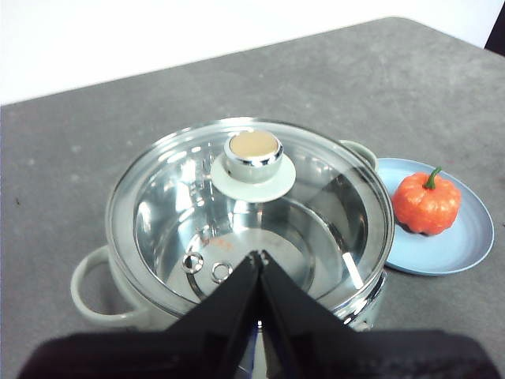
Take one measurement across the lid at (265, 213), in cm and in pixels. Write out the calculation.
Actual size ~ 24.1 cm
Edges: (105, 220), (392, 209)
Size in pixels = sqrt((392 - 105)**2 + (220 - 209)**2) = 287 px
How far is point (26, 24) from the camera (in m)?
0.61
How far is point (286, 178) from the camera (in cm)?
27.4
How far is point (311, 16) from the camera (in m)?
0.93
